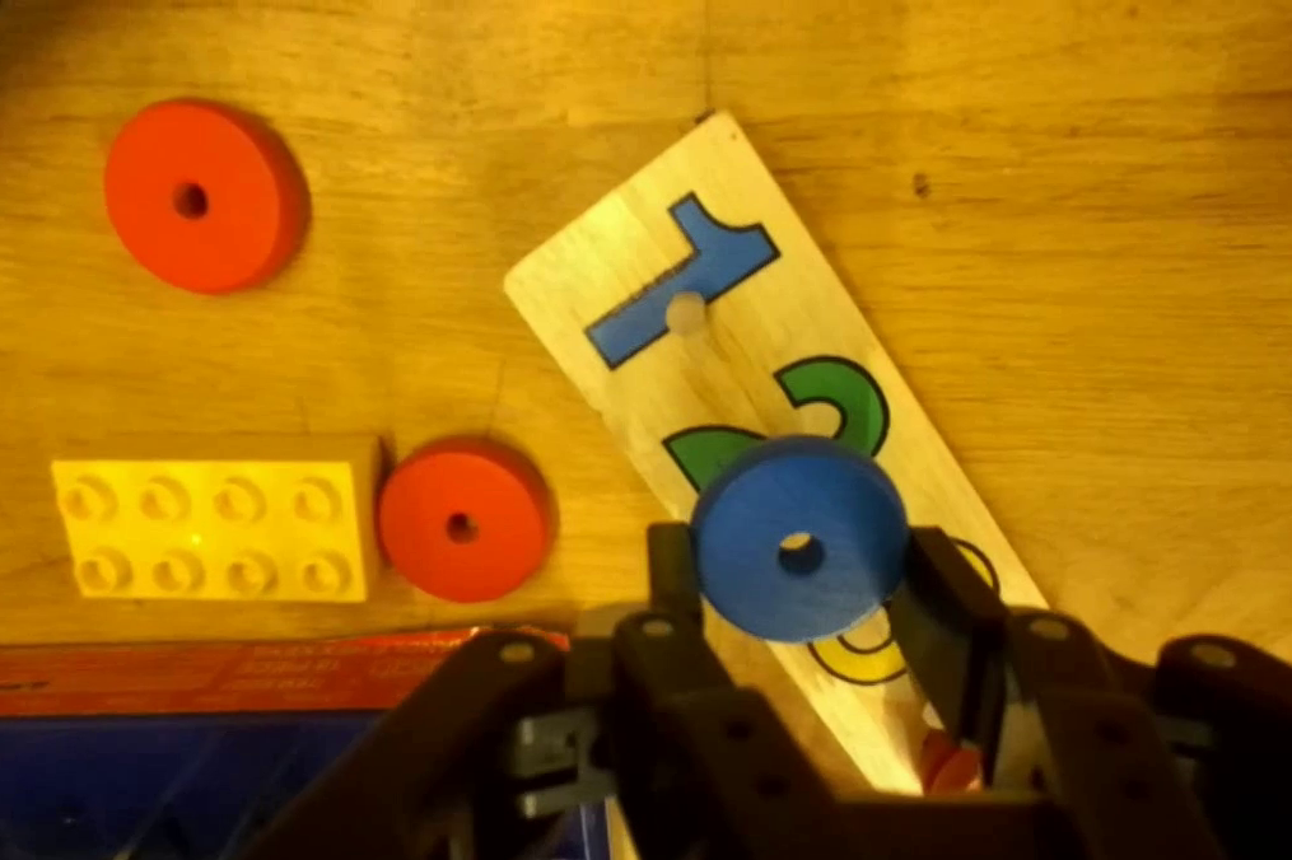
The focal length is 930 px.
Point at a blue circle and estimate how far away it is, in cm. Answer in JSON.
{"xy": [747, 548], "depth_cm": 15.6}
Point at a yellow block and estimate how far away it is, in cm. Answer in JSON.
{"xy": [211, 528], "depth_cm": 19.1}
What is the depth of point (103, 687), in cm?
20.5
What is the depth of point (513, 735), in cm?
10.8
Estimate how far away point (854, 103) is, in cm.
17.3
